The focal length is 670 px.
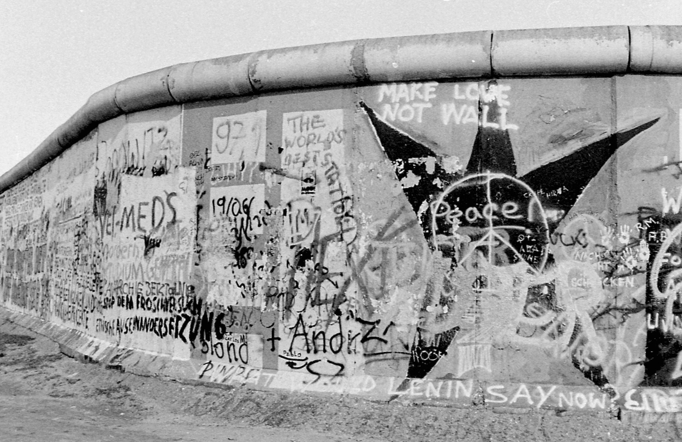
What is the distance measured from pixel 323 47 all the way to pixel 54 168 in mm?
8152

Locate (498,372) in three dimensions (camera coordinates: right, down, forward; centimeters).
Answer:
(145, 140, 617)

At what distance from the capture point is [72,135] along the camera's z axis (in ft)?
35.9

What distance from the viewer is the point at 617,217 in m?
6.18

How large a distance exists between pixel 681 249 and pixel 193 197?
5086mm

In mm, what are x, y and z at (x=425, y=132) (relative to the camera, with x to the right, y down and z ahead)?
(826, -865, 6583)

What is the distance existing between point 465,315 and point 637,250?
1649 mm

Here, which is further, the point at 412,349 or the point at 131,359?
the point at 131,359

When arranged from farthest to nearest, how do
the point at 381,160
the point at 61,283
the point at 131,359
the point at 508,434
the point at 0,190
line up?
the point at 0,190
the point at 61,283
the point at 131,359
the point at 381,160
the point at 508,434

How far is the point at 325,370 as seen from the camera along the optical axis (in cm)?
665

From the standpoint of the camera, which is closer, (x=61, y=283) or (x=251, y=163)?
(x=251, y=163)

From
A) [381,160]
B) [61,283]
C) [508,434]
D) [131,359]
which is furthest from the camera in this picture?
[61,283]

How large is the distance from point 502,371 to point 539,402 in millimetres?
419

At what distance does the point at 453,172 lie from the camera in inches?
255

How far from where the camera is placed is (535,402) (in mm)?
5966

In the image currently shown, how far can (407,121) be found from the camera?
21.8 ft

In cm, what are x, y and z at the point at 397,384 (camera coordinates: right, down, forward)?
(53, 155, 632)

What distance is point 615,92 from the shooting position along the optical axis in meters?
6.29

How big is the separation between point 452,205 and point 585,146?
52.2 inches

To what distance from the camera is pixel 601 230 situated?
620cm

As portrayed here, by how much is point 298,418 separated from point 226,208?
251 cm

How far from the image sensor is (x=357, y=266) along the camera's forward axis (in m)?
6.67
